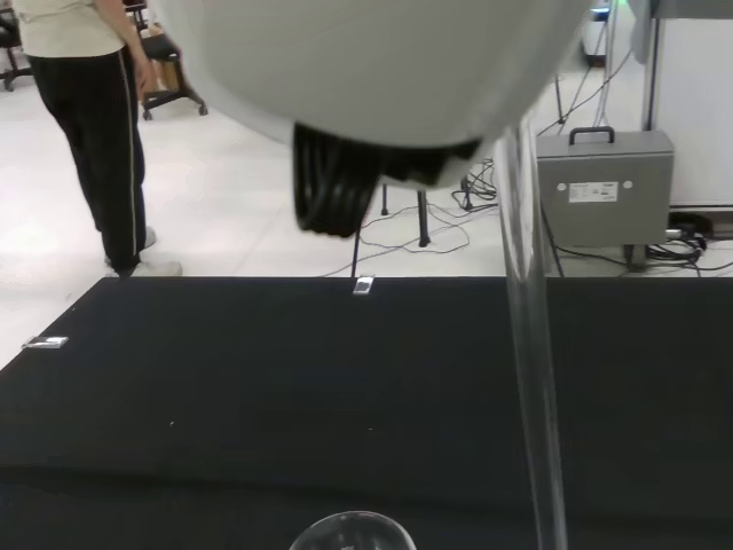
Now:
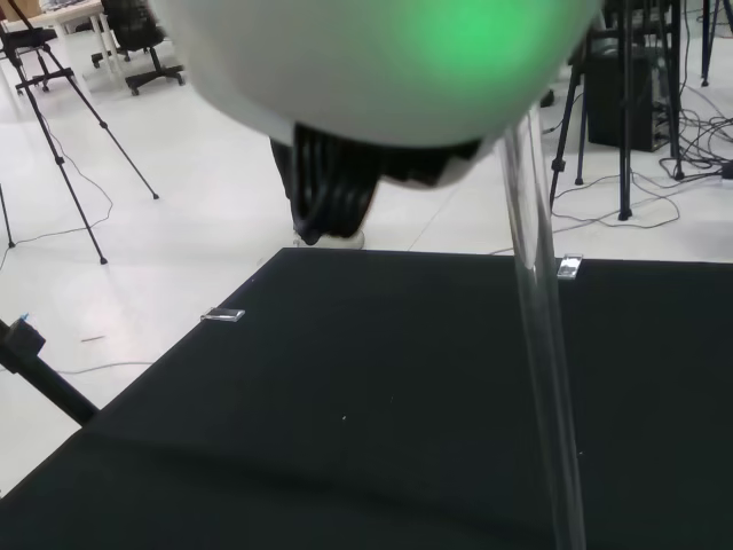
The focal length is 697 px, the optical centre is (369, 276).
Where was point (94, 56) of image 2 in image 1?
out of view
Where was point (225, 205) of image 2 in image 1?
[26, 240]
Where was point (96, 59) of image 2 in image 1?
out of view
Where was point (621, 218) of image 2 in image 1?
[421, 244]
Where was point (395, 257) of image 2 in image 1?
[215, 281]
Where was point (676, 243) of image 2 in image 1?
[467, 265]
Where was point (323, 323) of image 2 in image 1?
[149, 343]
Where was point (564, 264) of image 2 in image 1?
[359, 281]
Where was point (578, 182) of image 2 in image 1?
[384, 213]
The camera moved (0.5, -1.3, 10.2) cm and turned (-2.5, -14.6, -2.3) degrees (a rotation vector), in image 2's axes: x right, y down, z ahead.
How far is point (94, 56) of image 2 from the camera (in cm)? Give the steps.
Match in image 1: out of view, so can't triangulate
Depth: about 709.9 cm
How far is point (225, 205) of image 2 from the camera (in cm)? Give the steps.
Match in image 1: (26, 240)
Lens distortion: small
Corrected for the turn = (26, 240) rotated by (2.5, 14.6, 2.3) degrees = (227, 204)
Disparity in x = 227 - 225 = 2 px, too small to triangulate
Depth: about 317.4 cm
